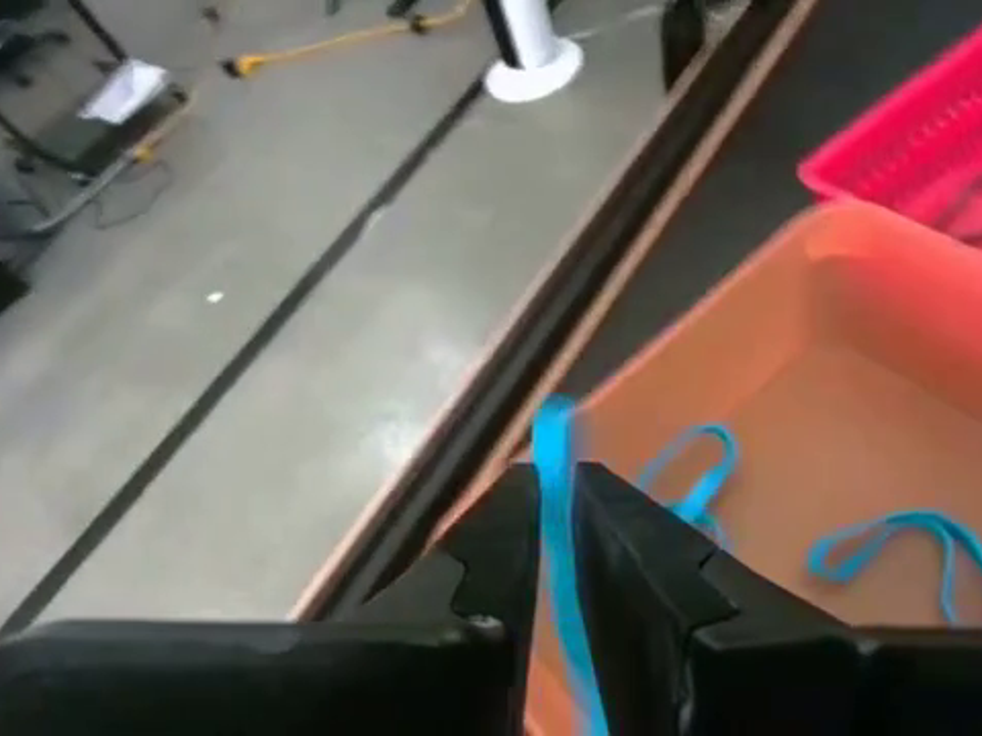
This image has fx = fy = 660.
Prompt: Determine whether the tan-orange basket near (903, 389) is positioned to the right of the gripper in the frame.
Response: yes

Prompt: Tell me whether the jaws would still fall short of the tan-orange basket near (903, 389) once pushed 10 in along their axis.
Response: no

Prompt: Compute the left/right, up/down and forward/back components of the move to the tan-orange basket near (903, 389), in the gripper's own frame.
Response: right 5.4 in, down 1.3 in, forward 5.1 in

